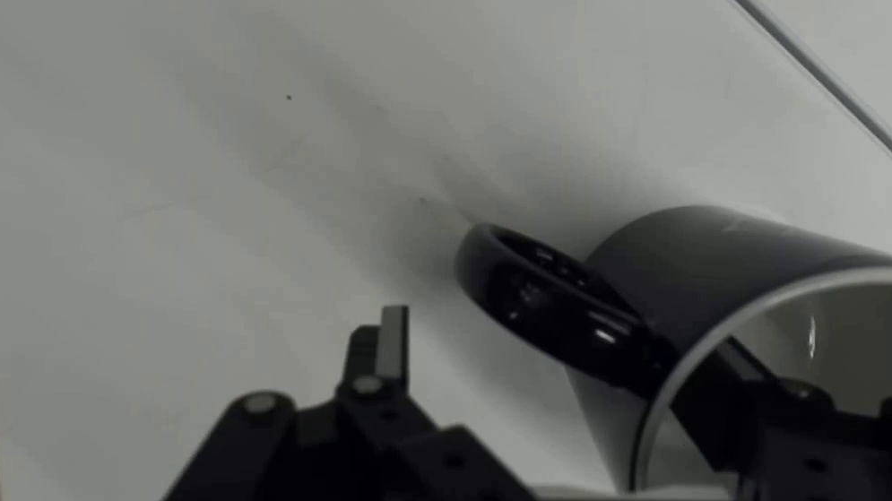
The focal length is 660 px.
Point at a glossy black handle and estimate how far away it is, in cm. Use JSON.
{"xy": [545, 298], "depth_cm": 13.7}
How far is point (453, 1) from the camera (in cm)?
20.3
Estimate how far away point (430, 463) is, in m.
0.094
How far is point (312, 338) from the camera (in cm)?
22.8
